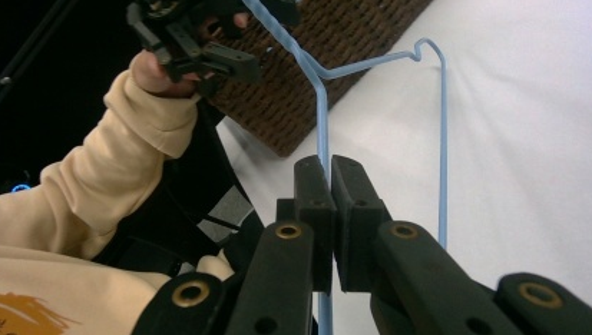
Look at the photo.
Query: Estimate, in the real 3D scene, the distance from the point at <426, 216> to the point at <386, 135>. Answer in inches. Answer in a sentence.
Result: The 3D distance between the point at <426, 216> and the point at <386, 135> comes to 4.0 inches.
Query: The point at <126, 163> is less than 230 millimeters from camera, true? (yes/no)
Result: no
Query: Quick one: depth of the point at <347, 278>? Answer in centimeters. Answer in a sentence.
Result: From the lens, the point at <347, 278> is about 8.0 centimeters away.
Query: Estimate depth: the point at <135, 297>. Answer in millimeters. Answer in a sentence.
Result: The camera is separated from the point at <135, 297> by 343 millimeters.
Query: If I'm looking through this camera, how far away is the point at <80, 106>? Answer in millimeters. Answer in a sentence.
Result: The camera sees the point at <80, 106> at a depth of 1090 millimeters.
